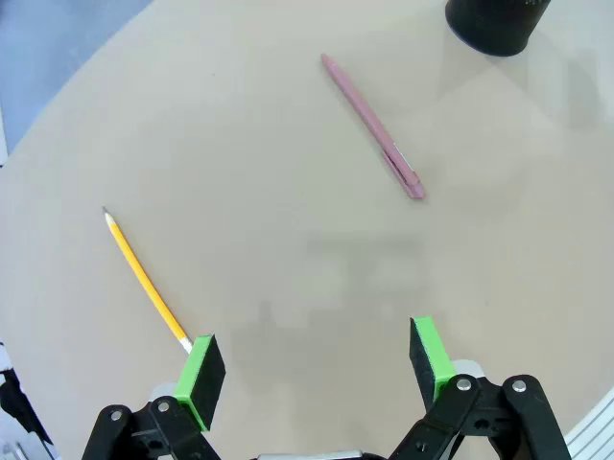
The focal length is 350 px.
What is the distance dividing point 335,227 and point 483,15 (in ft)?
0.674

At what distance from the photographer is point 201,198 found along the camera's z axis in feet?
0.895

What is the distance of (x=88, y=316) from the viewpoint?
0.925 feet

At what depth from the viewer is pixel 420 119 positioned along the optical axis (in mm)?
251

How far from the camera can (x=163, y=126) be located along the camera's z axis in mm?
287

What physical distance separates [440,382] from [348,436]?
0.571 feet

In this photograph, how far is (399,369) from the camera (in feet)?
0.769

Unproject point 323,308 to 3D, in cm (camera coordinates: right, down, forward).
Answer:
(1.1, 5.2, 24.8)

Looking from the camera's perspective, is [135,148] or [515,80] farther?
[135,148]

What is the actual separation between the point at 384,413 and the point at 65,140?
1.350ft

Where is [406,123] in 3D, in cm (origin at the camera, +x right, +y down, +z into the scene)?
(7.5, -8.7, 25.2)

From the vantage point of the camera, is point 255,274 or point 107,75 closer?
point 255,274

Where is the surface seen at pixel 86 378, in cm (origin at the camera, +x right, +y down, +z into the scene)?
(-22.1, 14.2, 27.7)

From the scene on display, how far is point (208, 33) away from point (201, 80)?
5.8 cm

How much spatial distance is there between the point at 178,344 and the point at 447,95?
29.8 cm

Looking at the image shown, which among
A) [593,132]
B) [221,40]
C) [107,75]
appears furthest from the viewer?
[107,75]

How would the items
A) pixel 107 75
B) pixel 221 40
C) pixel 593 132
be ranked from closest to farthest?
pixel 593 132, pixel 221 40, pixel 107 75

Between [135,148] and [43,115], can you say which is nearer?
[135,148]

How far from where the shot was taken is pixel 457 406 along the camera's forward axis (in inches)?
3.28

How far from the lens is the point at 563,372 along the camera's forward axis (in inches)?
8.29

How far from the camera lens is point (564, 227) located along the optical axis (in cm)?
22.3

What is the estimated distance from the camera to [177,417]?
0.088 meters

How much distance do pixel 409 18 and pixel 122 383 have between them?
1.384 ft
